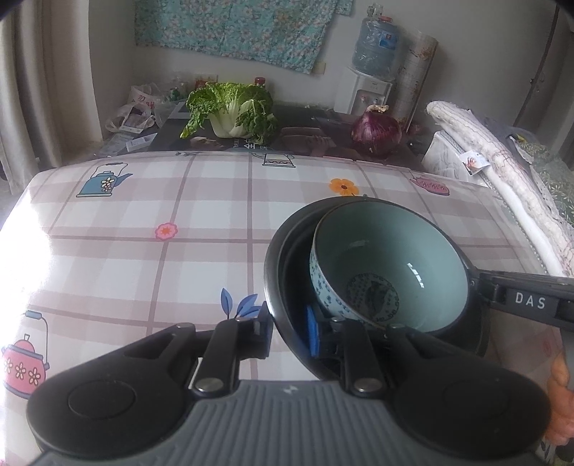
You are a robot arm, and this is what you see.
If I'm looking through this camera, how far away is the rolled white quilt located at (502, 172) in inches? Format: JSON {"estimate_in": 15.6}
Please tell me the depth of the red onion located at (375, 131) as seen from the camera. Report lengths in inches. Format: JSON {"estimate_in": 17.0}
How much larger is the depth of the leafy cabbage located at (233, 113) than that of the dark metal bowl located at (276, 265) in inches? Format: JSON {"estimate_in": 9.3}
what is distance of the spot at (109, 331) to the camera
Report lengths in inches. Format: JSON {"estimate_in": 6.0}
Could you work out the distance between the checked tablecloth located at (144, 222) and the leafy cabbage located at (233, 113) in inches? Format: JSON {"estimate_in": 10.3}
Work out how far the checked tablecloth located at (144, 222) is from the camera's viewpoint. Report lengths in inches. Format: JSON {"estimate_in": 8.8}
Next, the distance between the pale green ceramic bowl located at (391, 251) and the dark metal bowl located at (276, 265). Report lengths in inches. Format: JSON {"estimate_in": 4.0}
